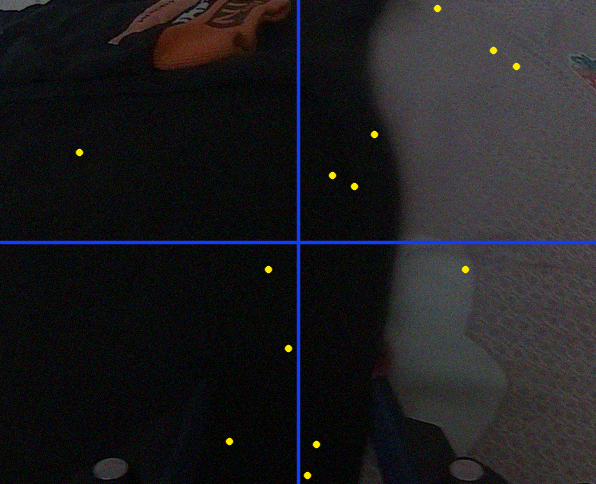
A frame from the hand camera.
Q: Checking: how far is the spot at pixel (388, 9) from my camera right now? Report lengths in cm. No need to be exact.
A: 27 centimetres
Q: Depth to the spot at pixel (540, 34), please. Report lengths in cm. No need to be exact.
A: 25 centimetres
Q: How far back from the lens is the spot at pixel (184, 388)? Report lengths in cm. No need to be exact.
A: 12 centimetres
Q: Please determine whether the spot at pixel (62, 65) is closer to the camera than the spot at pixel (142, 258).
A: nope
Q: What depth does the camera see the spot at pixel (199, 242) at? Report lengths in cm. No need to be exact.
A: 15 centimetres
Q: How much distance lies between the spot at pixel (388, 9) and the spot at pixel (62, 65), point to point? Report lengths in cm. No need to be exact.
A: 22 centimetres
